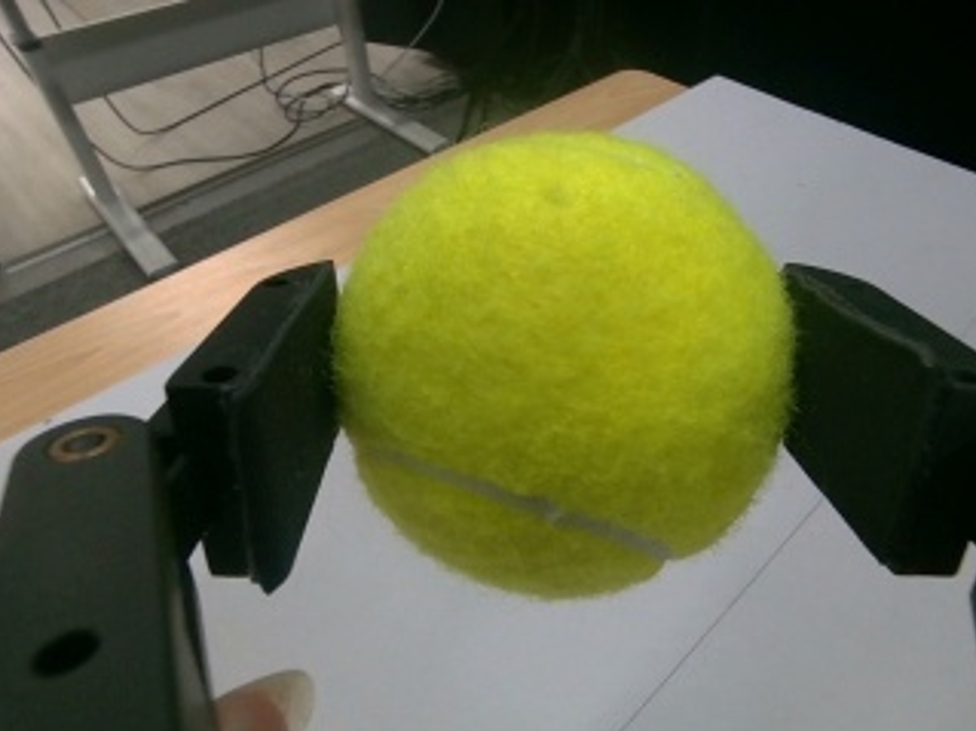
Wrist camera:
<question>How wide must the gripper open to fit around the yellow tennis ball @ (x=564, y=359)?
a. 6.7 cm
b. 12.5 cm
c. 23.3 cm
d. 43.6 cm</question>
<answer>a</answer>
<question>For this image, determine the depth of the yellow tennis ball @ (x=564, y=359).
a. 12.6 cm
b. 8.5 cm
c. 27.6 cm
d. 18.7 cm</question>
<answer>b</answer>
